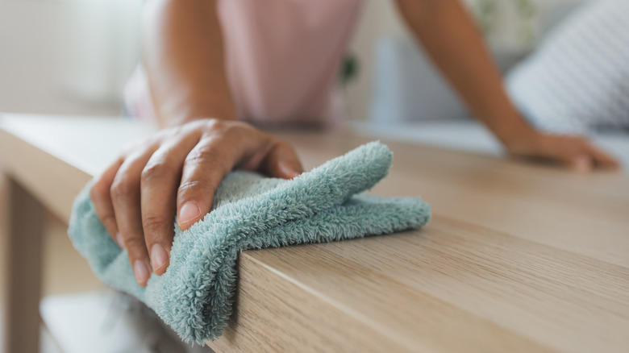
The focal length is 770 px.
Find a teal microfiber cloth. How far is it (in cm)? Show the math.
Position in the image: (250, 229)
Endpoints: (102, 280), (419, 200)
Size in pixels = √((419 − 102)² + (280 − 200)²) = 327 px
True size ≈ 19.0 cm
Distance = focal length × true size ÷ size in pixels = 770 × 19.0 ÷ 327 = 44.7 cm
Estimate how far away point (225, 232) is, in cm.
42.3
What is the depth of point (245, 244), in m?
0.43
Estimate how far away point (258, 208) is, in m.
0.43
